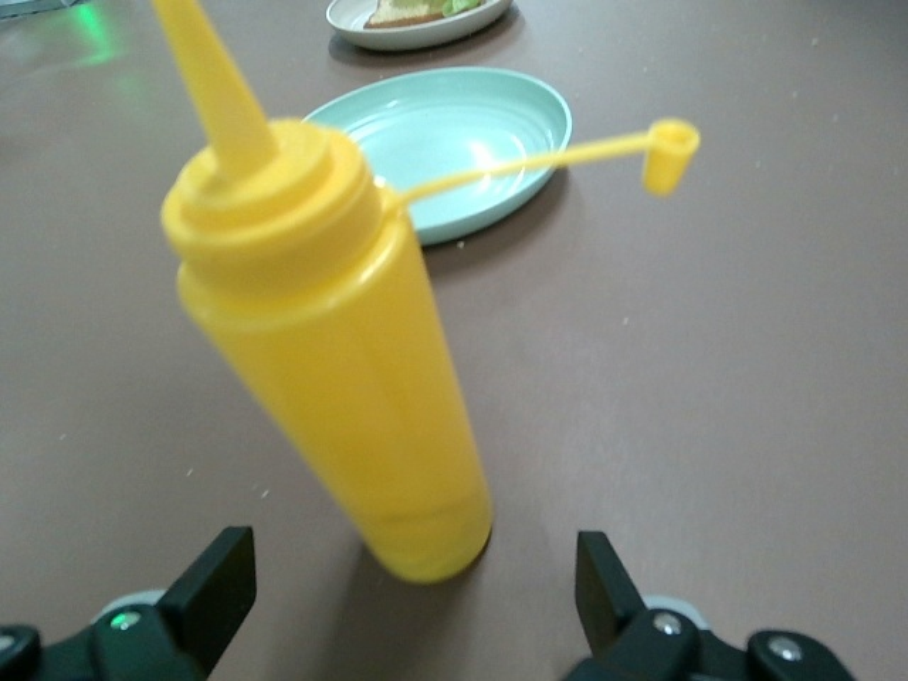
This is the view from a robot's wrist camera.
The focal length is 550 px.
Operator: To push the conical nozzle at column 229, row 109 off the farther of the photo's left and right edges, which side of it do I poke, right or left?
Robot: left
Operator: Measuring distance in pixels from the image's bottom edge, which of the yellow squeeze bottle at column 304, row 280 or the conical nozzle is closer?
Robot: the yellow squeeze bottle
